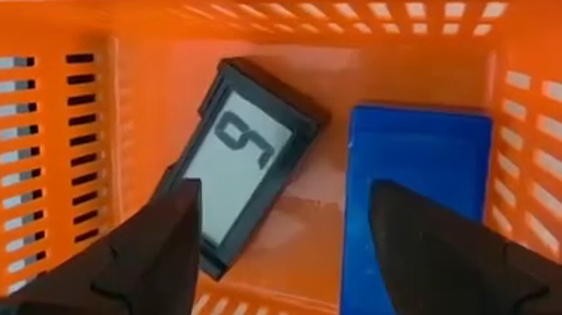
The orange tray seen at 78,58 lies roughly 89 mm from the fingertips.
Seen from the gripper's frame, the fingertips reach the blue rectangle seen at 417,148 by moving 36 mm to the right, 4 mm up and 17 mm forward.
